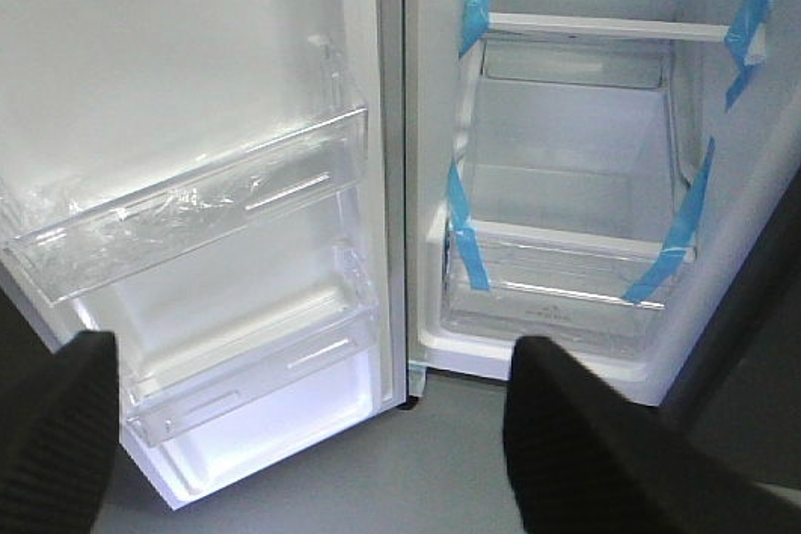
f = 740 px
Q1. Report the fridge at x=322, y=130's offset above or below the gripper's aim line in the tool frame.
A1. 8.1 centimetres down.

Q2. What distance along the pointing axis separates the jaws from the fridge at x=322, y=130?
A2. Roughly 43.7 centimetres.

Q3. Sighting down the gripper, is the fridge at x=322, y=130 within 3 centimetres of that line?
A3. Nope.

